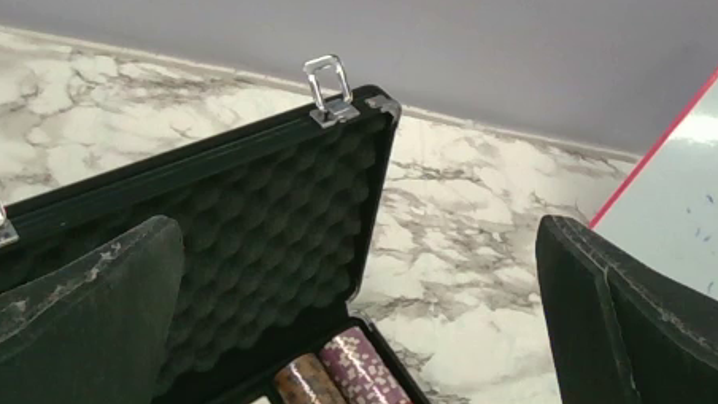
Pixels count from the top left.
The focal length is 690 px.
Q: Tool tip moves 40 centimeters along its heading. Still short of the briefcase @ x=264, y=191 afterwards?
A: no
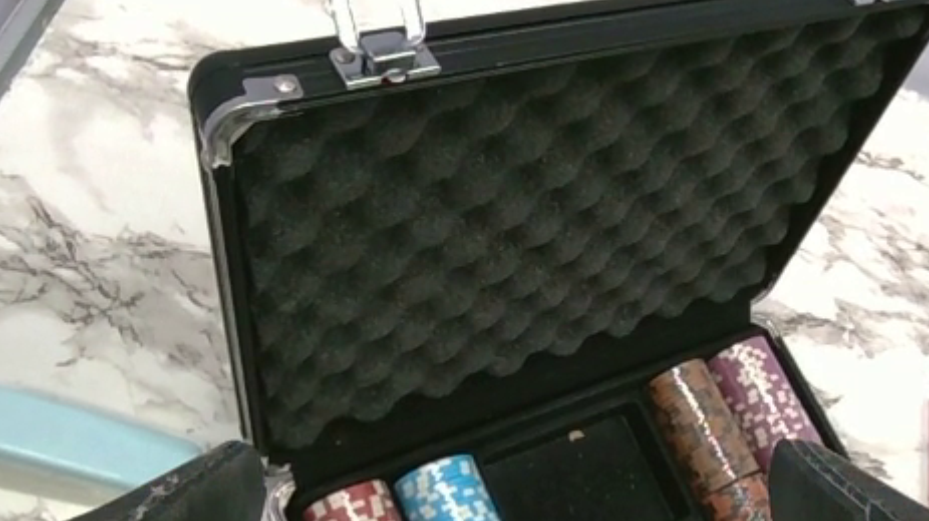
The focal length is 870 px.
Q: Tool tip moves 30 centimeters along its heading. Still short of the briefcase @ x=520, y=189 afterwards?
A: no
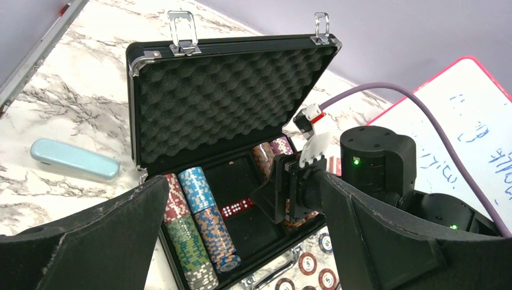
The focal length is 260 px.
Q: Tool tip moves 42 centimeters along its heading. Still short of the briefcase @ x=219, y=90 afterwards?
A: no
